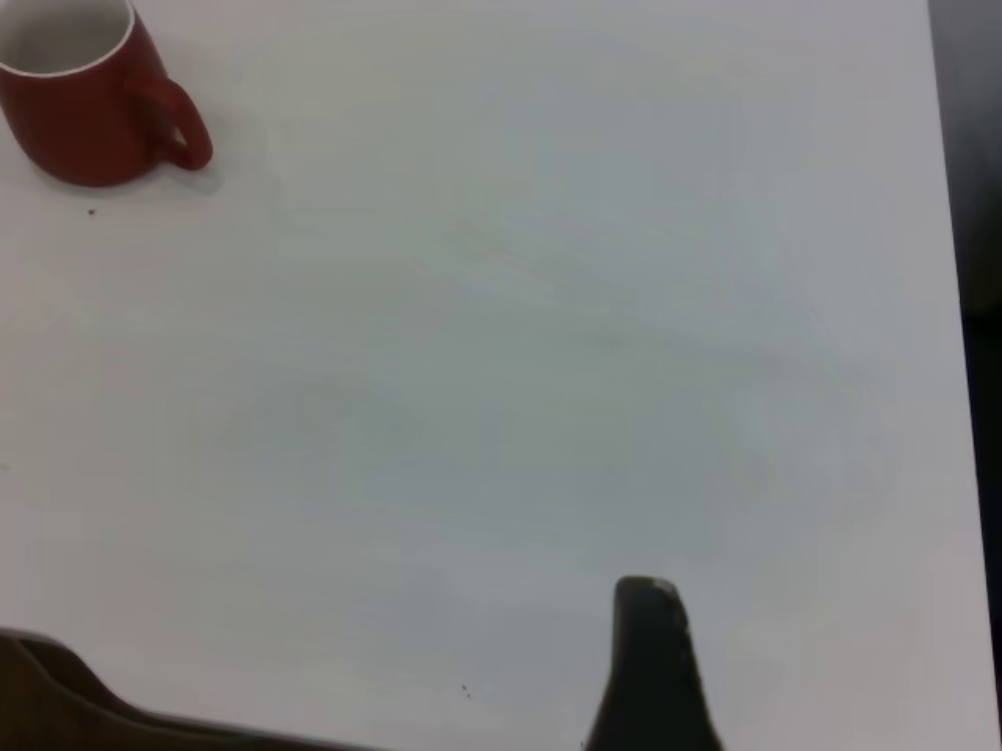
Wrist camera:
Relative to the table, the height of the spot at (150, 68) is 7.6 cm.
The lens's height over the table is 46.9 cm.
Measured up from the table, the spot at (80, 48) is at 6.3 cm.
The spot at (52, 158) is 3.2 cm above the table.
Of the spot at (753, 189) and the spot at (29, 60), the spot at (29, 60) is higher.
